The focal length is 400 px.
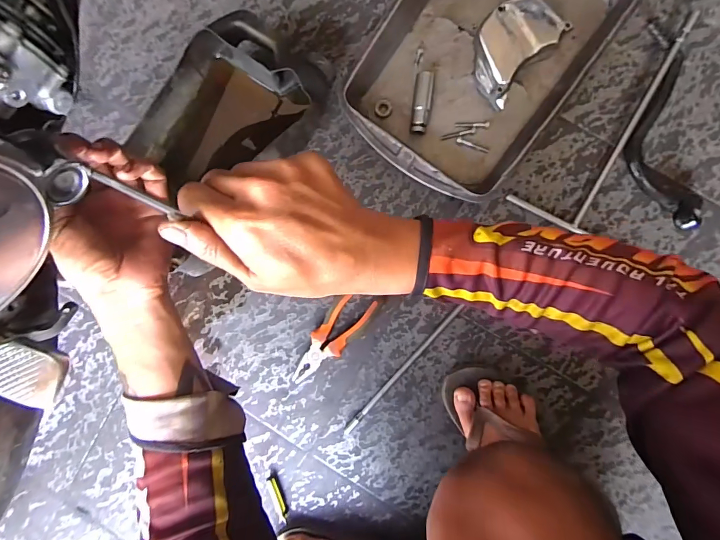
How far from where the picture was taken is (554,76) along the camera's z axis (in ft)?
1.71

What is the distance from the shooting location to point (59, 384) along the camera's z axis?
0.29m

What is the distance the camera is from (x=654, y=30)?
0.49m

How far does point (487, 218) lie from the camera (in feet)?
1.80

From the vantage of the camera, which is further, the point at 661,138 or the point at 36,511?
the point at 36,511

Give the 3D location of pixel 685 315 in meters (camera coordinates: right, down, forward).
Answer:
(0.186, 0.026, 0.226)

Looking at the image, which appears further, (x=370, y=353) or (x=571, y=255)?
(x=370, y=353)

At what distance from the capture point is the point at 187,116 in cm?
56.2

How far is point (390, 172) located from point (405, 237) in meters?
0.32

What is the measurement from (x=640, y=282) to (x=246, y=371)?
518mm

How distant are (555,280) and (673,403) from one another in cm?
8.8

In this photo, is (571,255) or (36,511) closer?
(571,255)

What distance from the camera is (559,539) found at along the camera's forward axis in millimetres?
186

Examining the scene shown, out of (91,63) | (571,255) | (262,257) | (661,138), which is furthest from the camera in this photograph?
(91,63)

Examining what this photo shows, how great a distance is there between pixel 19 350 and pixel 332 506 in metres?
0.47

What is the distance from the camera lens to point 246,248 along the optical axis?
219 millimetres

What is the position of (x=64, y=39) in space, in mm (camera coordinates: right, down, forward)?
(-163, -127, 218)

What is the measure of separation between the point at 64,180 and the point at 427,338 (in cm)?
45.0

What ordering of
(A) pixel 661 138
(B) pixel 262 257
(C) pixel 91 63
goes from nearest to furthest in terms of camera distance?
(B) pixel 262 257 < (A) pixel 661 138 < (C) pixel 91 63

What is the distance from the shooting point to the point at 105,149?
11.14 inches

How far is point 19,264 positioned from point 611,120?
633 millimetres

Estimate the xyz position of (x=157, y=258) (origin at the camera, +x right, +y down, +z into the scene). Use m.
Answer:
(-0.153, -0.009, 0.299)

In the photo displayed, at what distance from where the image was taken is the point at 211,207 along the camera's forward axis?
0.712 ft
